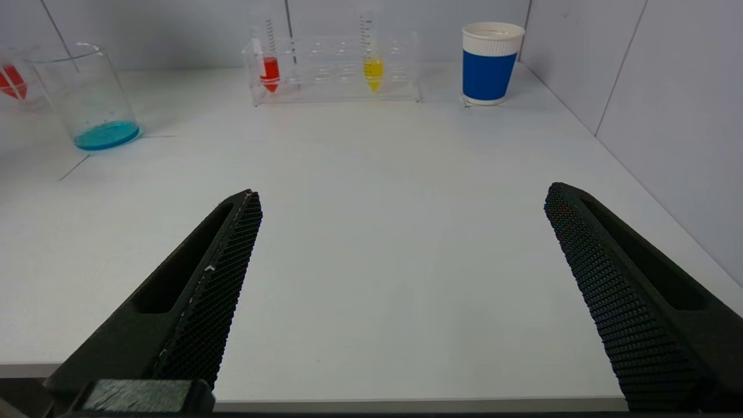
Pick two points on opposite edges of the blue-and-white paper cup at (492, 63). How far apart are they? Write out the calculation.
Physical size: about 6.2 cm
Edge pixels: (463, 63), (514, 63)
Size in the image = 514 - 463 = 51 px
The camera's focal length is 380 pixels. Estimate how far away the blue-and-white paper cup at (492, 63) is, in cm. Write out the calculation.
Depth = focal length * physical size / size in the image = 380 * 6.2 / 51 = 46.2 cm
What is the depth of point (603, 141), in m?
0.420
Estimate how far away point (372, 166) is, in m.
0.396
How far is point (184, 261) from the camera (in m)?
0.091
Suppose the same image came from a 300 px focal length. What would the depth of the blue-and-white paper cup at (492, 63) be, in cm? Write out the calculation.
Depth = focal length * physical size / size in the image = 300 * 6.2 / 51 = 36.5 cm
